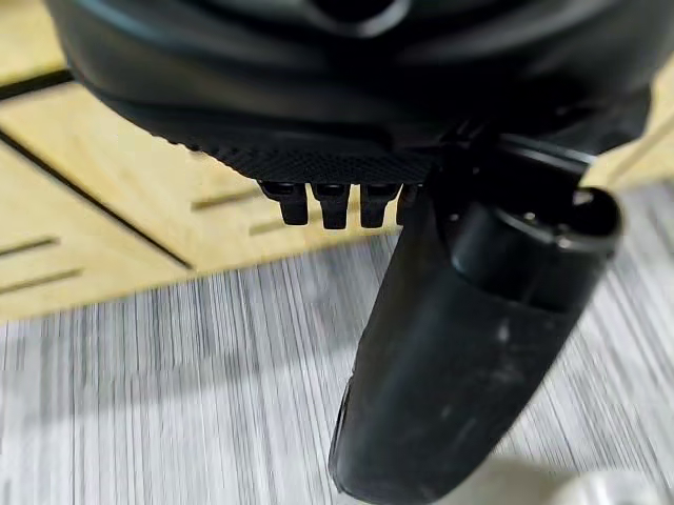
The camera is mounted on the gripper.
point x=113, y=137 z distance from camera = 27.9 centimetres.
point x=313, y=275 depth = 69.7 centimetres.
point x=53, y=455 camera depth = 54.1 centimetres.
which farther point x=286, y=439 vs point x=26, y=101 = Point x=286, y=439.
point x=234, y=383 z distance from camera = 59.9 centimetres.
